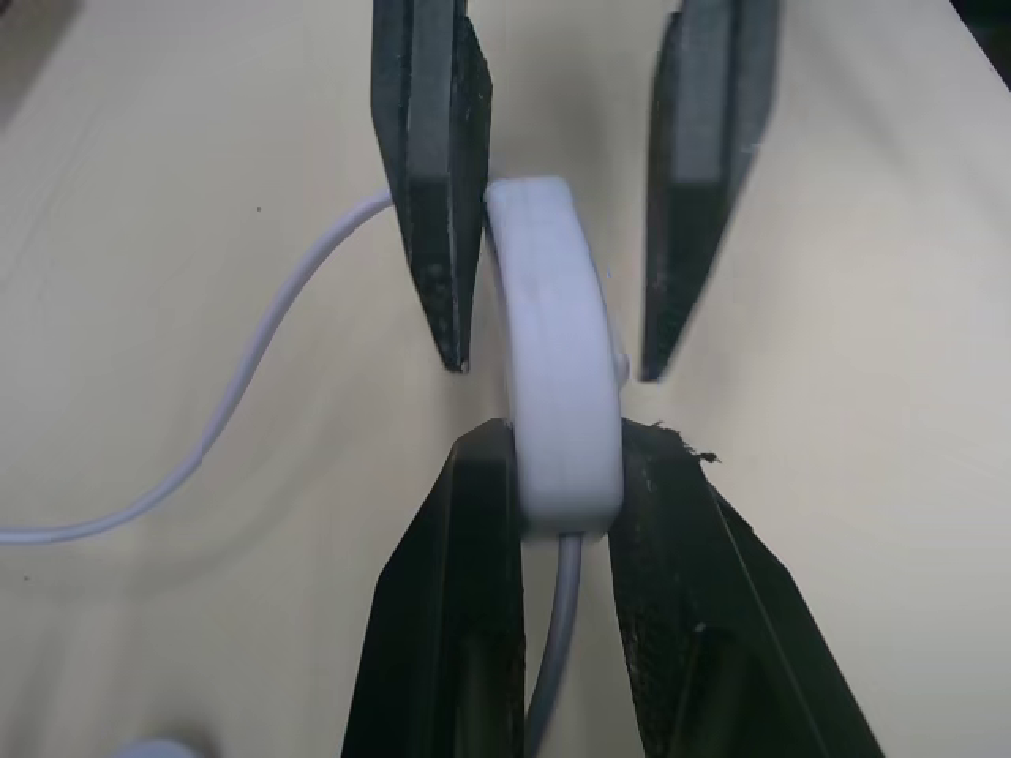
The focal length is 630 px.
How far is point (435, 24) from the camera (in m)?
0.087
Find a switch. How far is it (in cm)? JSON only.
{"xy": [553, 363], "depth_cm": 7.7}
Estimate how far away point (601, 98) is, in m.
0.225
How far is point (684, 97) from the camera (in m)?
0.086
